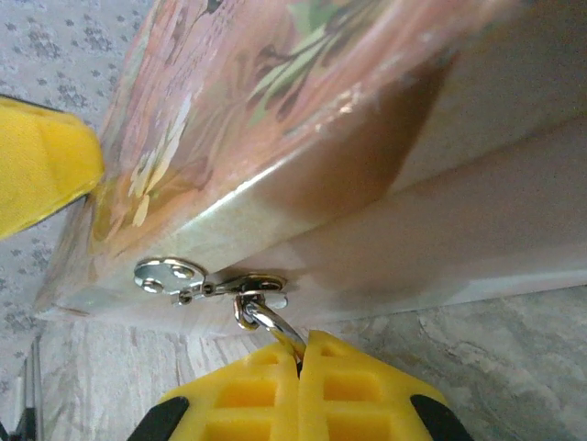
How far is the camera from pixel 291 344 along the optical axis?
8.3 cm

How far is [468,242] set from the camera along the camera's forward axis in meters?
0.069

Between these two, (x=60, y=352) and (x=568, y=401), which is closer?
(x=568, y=401)

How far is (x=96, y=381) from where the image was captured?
31.9 cm

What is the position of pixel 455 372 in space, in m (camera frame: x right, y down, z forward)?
(0.045, 0.042, 0.100)

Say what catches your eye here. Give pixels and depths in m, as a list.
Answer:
- metal hasp (197, 278): 0.075 m
- padlock (264, 318): 0.083 m
- table (477, 367): 0.096 m
- pink box (275, 101): 0.049 m

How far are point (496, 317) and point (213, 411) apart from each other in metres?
0.078

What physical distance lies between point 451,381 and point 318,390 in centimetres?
5.4

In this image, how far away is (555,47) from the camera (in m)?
0.031

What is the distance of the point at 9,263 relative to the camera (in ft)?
2.000

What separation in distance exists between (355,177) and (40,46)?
76.6cm

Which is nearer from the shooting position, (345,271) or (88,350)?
(345,271)

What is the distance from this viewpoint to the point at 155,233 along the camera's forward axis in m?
0.067

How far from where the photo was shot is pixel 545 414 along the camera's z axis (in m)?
0.082

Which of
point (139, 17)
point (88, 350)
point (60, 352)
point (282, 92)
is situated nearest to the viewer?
point (282, 92)

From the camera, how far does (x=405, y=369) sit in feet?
0.362

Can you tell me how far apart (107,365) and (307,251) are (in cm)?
31.3

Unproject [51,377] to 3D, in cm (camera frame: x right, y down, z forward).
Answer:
(-30.8, 19.8, 45.0)
